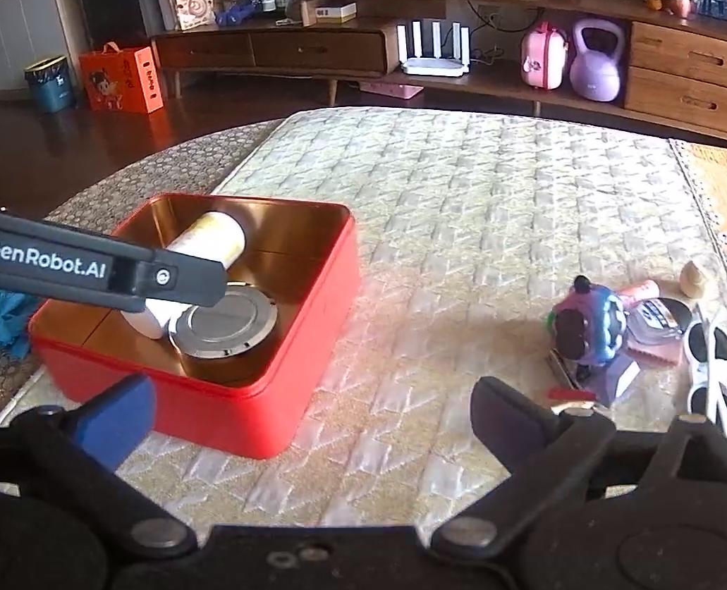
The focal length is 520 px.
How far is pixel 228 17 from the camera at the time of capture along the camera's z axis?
1.936 metres

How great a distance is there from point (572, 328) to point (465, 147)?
13.13 inches

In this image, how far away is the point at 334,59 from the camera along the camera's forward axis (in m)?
1.806

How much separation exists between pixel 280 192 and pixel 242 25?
172.8 cm

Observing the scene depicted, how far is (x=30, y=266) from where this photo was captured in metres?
0.115

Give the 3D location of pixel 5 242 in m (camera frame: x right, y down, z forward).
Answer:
(-0.088, -0.012, 0.108)

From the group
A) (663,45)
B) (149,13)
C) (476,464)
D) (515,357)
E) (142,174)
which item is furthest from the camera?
(149,13)

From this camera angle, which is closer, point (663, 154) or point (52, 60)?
point (663, 154)

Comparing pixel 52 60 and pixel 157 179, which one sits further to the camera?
pixel 52 60

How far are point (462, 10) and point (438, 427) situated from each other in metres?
1.843

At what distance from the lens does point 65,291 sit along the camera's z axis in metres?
0.125

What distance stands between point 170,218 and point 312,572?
0.421m

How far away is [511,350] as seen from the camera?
34.5 centimetres

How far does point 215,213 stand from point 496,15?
177.2 centimetres

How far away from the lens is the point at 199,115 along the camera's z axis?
204.3cm

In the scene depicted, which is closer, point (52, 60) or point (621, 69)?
point (621, 69)

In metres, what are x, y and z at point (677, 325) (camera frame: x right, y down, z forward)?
(0.215, 0.024, 0.313)

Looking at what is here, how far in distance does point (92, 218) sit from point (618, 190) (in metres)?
0.574

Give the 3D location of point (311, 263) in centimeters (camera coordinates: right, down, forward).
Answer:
(-4.2, -2.5, 41.8)

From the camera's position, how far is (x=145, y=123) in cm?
207.8

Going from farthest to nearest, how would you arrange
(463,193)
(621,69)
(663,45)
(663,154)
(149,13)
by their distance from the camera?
1. (149,13)
2. (621,69)
3. (663,45)
4. (663,154)
5. (463,193)

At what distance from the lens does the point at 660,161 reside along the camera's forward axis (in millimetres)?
537

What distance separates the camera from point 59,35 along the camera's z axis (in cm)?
229.7
